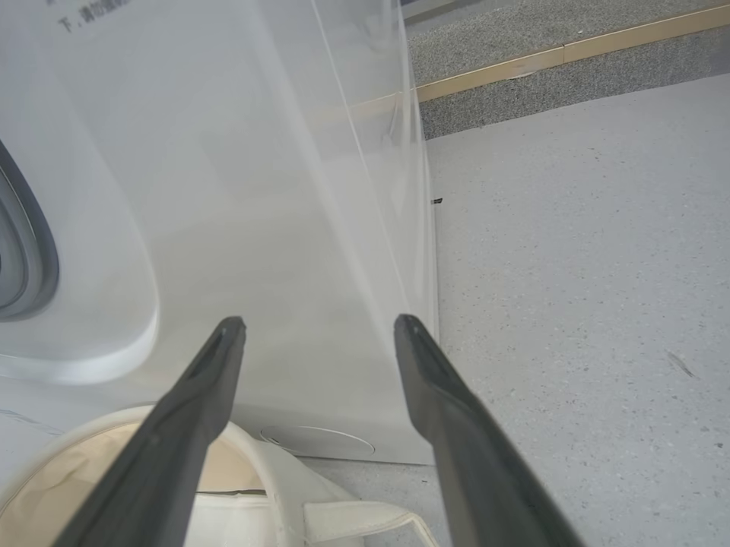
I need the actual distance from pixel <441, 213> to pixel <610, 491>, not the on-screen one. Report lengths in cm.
Approximately 47.7 cm.
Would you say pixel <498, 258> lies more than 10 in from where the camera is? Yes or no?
Yes.
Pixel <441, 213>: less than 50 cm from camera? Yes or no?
No.
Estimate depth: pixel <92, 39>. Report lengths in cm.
10.3 cm.
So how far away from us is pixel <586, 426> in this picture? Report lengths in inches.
Roughly 16.4 in from the viewpoint.
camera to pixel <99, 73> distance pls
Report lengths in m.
0.109 m.
